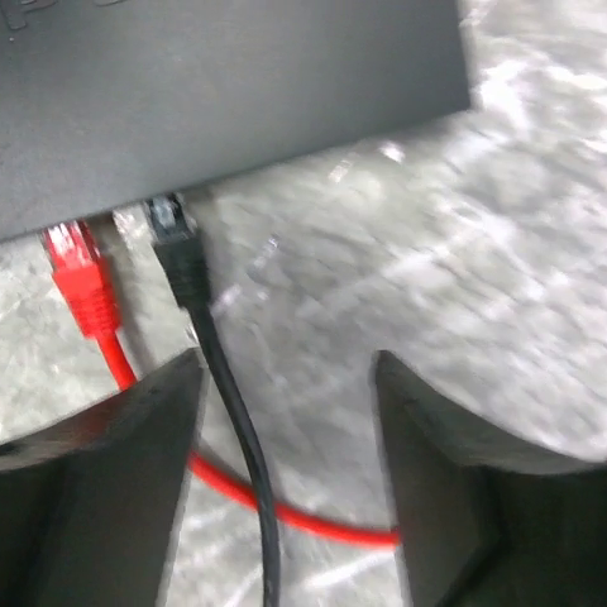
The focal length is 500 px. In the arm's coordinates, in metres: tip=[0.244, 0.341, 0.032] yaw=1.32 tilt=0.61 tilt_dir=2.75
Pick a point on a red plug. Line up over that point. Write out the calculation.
Red plug: pixel (76, 280)
Spot straight below the gripper: (283, 340)
Error right in the picture: about -0.058 m
Error up in the picture: about 0.026 m
Picture right, in the arm's axes = (cos(yaw), sin(yaw)) = (cos(1.32), sin(1.32)) = (0.248, 0.969)
Picture up, in the arm's axes = (-sin(yaw), cos(yaw)) = (-0.969, 0.248)
Move = error right * picture right + error up * picture up = -0.058 * (0.248, 0.969) + 0.026 * (-0.969, 0.248) = (-0.040, -0.050) m
Goal = tip + move = (0.244, 0.341) + (-0.040, -0.050) = (0.204, 0.291) m
Length of the move = sqrt((-0.040)^2 + (-0.050)^2) = 0.064 m
Lined up already (within 0.02 m)? 0.064 >= 0.02, so no
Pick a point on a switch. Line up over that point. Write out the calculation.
Switch: pixel (170, 101)
Spot straight below the gripper: (283, 340)
Error right in the picture: about -0.028 m
Error up in the picture: about 0.071 m
Picture right, in the arm's axes = (cos(yaw), sin(yaw)) = (cos(1.32), sin(1.32)) = (0.248, 0.969)
Picture up, in the arm's axes = (-sin(yaw), cos(yaw)) = (-0.969, 0.248)
Move = error right * picture right + error up * picture up = -0.028 * (0.248, 0.969) + 0.071 * (-0.969, 0.248) = (-0.076, -0.010) m
Goal = tip + move = (0.244, 0.341) + (-0.076, -0.010) = (0.168, 0.331) m
Length of the move = sqrt((-0.076)^2 + (-0.010)^2) = 0.077 m
Lined up already (within 0.02 m)? 0.077 >= 0.02, so no
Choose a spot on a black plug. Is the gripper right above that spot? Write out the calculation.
Black plug: pixel (177, 248)
Spot straight below the gripper: (283, 340)
Error right in the picture: about -0.031 m
Error up in the picture: about 0.035 m
Picture right, in the arm's axes = (cos(yaw), sin(yaw)) = (cos(1.32), sin(1.32)) = (0.248, 0.969)
Picture up, in the arm's axes = (-sin(yaw), cos(yaw)) = (-0.969, 0.248)
Move = error right * picture right + error up * picture up = -0.031 * (0.248, 0.969) + 0.035 * (-0.969, 0.248) = (-0.042, -0.021) m
Goal = tip + move = (0.244, 0.341) + (-0.042, -0.021) = (0.202, 0.320) m
Length of the move = sqrt((-0.042)^2 + (-0.021)^2) = 0.047 m
Lined up (within 0.02 m)? 0.047 >= 0.02, so no
